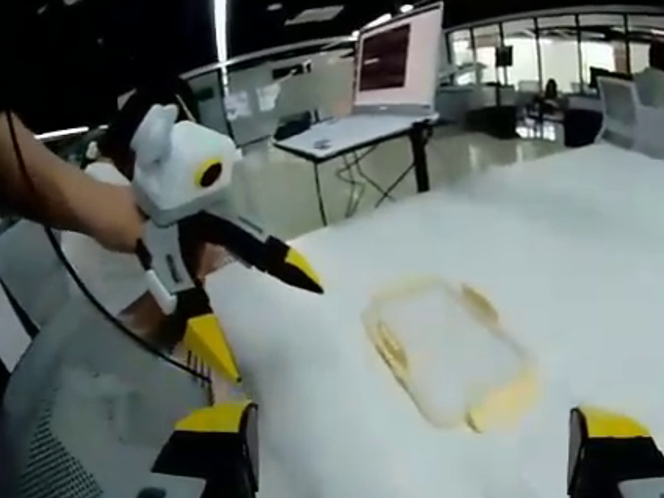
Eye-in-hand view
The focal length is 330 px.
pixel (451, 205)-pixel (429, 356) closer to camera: pixel (429, 356)
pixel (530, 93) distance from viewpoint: 414.4 centimetres
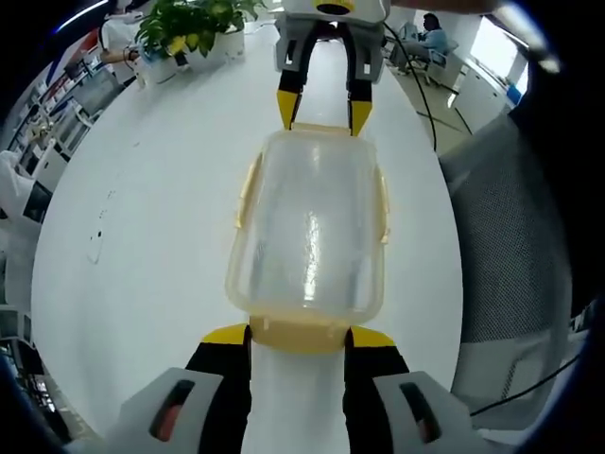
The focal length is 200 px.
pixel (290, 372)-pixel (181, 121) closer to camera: pixel (290, 372)
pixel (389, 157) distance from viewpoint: 27.1 centimetres
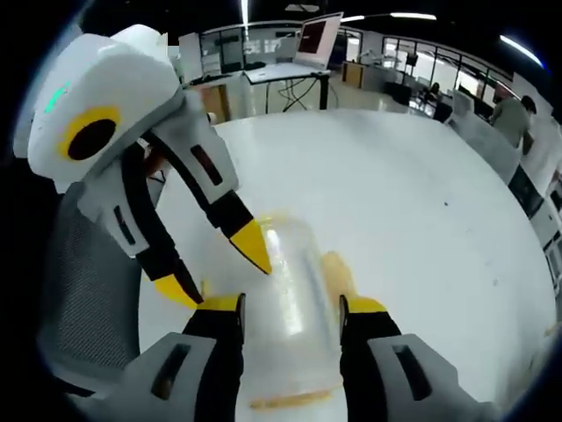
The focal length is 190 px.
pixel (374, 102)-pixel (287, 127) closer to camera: pixel (287, 127)
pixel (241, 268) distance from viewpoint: 23.3 centimetres
